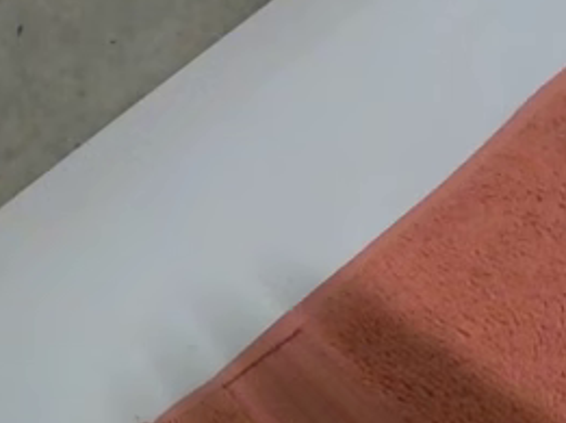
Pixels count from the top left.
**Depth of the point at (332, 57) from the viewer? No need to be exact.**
50 centimetres

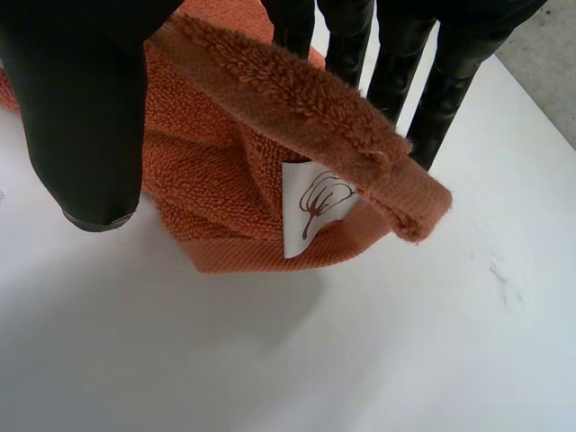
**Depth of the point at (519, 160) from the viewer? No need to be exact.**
39 centimetres

